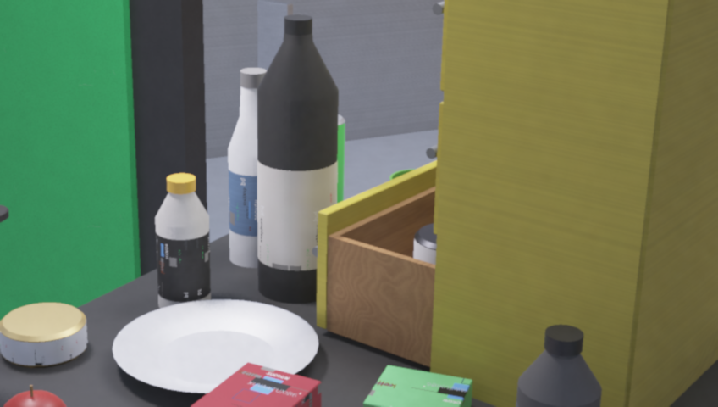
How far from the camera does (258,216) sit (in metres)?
1.35

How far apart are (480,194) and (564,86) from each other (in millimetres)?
135

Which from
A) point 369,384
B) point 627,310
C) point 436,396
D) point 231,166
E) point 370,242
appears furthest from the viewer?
point 231,166

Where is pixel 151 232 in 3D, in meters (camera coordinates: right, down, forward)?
(-0.428, 0.060, 2.528)

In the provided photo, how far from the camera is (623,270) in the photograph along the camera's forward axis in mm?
1031

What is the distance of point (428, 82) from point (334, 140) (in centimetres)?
390.1

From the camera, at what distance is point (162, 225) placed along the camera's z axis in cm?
129.4

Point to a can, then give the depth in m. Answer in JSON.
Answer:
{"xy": [43, 335], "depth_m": 1.191}

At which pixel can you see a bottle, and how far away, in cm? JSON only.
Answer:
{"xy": [182, 244], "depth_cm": 129.4}

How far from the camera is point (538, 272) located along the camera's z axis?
108.3 centimetres

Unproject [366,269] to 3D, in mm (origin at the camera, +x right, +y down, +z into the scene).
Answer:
(7, 66, 1222)

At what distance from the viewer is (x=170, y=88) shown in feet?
7.83

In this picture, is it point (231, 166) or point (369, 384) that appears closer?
point (369, 384)

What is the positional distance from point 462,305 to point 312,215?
0.807 feet

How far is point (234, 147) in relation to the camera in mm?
1408

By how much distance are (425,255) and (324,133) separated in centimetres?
18.3

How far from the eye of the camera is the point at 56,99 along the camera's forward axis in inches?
100.28

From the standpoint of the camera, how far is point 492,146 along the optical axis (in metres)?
1.08

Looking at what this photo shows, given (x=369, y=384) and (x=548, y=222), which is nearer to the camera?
(x=548, y=222)
